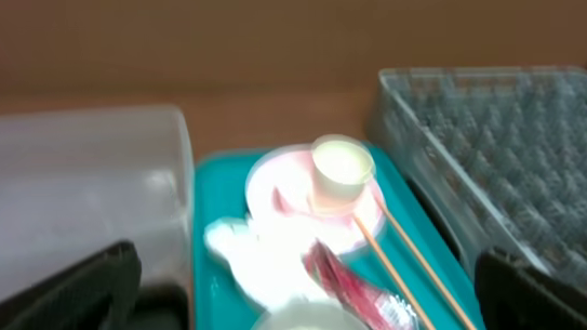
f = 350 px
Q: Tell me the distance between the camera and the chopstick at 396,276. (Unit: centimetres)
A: about 39.2 cm
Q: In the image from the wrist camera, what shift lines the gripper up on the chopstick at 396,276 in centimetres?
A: right 9.8 cm / down 24.1 cm
